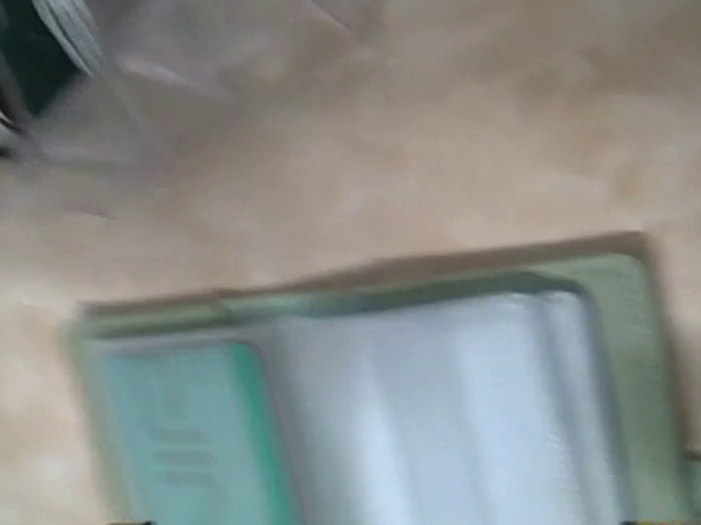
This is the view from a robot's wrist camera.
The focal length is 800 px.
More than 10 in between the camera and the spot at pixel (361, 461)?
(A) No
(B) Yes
(A) No
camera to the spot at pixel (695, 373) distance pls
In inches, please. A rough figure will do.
6 in.
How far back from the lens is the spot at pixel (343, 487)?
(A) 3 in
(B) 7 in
(B) 7 in
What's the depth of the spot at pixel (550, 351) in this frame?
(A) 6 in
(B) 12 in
(A) 6 in
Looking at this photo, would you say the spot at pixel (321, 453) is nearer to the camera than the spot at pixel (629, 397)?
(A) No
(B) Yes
(A) No
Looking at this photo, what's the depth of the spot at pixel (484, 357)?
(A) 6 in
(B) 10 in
(A) 6 in
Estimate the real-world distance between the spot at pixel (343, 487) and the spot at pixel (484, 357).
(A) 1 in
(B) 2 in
(B) 2 in
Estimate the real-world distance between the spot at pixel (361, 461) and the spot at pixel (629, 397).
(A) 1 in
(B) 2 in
(B) 2 in
